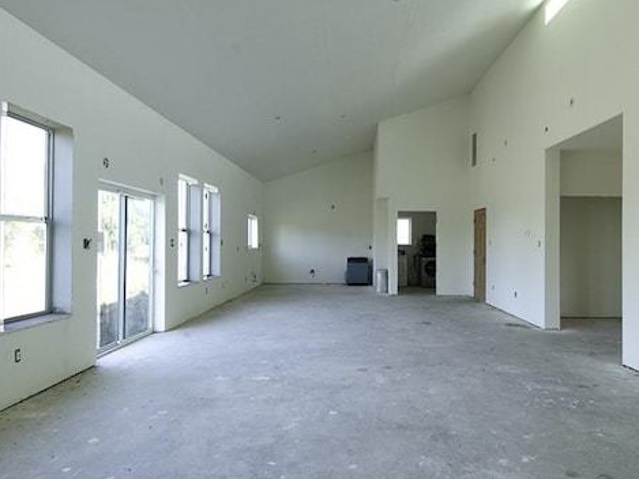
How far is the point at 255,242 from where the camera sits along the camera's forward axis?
42.7ft

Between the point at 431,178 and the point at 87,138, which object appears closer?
the point at 87,138

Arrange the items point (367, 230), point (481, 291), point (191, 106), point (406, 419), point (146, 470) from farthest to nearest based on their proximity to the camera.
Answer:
point (367, 230) > point (481, 291) > point (191, 106) > point (406, 419) > point (146, 470)

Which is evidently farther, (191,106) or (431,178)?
(431,178)

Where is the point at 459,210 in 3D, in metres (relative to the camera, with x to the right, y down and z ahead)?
(3.34, -0.69, 10.27)

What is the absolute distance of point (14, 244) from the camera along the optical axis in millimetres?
3925

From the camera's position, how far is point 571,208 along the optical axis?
7237 mm

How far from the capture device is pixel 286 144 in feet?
33.0

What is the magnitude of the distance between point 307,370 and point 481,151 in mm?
6842

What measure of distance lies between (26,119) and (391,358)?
407cm

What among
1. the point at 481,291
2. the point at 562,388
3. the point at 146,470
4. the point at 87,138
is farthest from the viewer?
the point at 481,291

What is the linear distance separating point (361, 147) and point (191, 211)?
6713 mm

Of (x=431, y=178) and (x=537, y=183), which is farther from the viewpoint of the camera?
(x=431, y=178)

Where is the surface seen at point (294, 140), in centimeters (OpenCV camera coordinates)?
(-51, -218, 995)

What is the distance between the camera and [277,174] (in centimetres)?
1315

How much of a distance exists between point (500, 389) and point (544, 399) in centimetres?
37

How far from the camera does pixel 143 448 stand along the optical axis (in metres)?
2.85

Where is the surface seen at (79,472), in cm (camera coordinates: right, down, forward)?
(-129, 127, 257)

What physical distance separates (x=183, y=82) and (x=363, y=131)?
6.27 m

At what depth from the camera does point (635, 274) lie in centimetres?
420

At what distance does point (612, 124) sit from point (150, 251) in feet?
19.6

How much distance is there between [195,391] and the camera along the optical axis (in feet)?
12.9

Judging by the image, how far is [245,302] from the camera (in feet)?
31.3
